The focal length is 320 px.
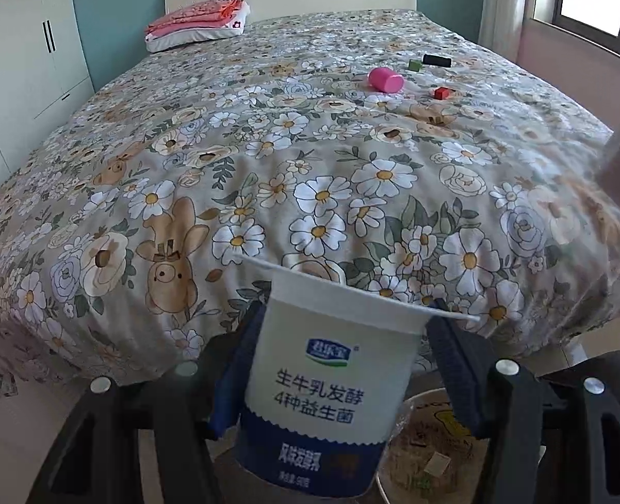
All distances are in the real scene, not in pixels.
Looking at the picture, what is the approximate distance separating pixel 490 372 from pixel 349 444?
0.042m

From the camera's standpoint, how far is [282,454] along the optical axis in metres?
0.070

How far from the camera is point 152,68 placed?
1.244 metres

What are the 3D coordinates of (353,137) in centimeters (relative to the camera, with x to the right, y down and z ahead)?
(6.7, -18.1, 47.5)

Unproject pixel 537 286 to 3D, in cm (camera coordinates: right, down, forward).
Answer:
(27.2, 4.7, 30.9)

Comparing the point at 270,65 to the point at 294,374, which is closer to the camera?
the point at 294,374

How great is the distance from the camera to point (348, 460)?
2.68 inches

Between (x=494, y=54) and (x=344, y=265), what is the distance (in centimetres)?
118.5

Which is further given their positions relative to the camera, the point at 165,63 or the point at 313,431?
the point at 165,63

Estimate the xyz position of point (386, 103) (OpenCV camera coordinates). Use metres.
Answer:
(0.151, -0.305, 0.585)

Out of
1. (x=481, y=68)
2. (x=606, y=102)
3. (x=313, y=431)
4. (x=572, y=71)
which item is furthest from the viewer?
(x=572, y=71)

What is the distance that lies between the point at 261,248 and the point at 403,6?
2.220m

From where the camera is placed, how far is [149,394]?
0.074m

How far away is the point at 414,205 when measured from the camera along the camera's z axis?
348 mm

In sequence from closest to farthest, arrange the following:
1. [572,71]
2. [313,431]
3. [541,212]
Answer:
[313,431] < [541,212] < [572,71]

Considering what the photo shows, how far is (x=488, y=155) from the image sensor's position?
41.7 cm

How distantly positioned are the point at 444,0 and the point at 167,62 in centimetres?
192.3

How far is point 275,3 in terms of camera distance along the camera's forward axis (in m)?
1.639

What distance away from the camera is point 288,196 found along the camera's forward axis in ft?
1.259

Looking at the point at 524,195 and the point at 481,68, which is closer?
the point at 524,195

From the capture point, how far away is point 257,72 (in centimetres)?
81.6

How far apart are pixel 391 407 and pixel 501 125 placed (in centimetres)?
59.5

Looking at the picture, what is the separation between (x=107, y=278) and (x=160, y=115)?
0.528m
